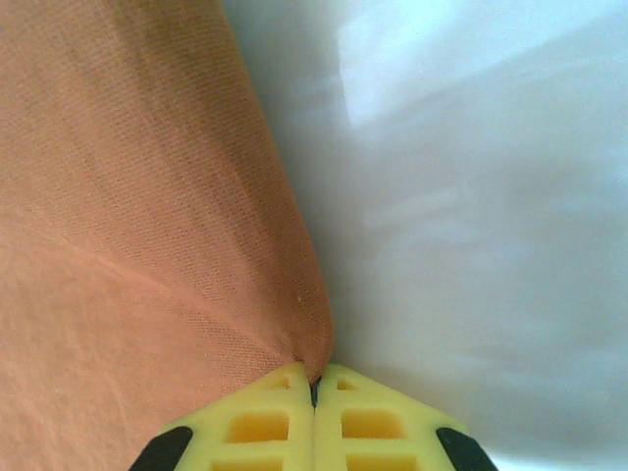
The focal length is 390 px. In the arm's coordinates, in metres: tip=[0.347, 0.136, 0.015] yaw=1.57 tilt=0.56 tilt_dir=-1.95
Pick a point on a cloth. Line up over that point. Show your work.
Cloth: at (128, 196)
Spot straight below the gripper: (332, 369)
Gap right in the image: about -0.050 m
Gap up in the image: about 0.043 m
Image right, in the arm's axes = (cos(yaw), sin(yaw)) = (cos(1.57), sin(1.57)) = (0.001, 1.000)
Image up, in the arm's axes = (-sin(yaw), cos(yaw)) = (-1.000, 0.001)
Move = gap right * image right + gap up * image up = -0.050 * (0.001, 1.000) + 0.043 * (-1.000, 0.001) = (-0.043, -0.050) m
Target = tip + move = (0.347, 0.136) + (-0.043, -0.050) = (0.304, 0.086) m
Distance to move = sqrt((-0.043)^2 + (-0.050)^2) = 0.066 m
Lined up already (within 0.02 m)? 0.066 >= 0.02, so no
